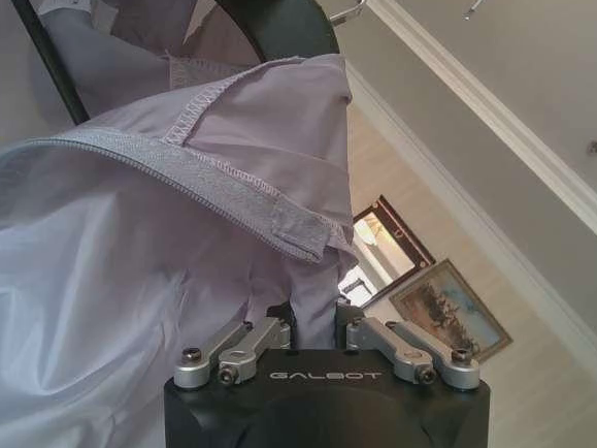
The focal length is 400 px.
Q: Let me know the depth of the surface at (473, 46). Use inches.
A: roughly 102.3 inches
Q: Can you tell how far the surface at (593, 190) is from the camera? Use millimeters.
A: roughly 2440 millimeters
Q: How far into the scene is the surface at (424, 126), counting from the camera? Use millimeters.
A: roughly 3574 millimeters
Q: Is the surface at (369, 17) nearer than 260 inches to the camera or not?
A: yes
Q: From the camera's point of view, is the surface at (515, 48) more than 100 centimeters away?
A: yes
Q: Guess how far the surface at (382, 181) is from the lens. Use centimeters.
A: roughly 379.9 centimeters
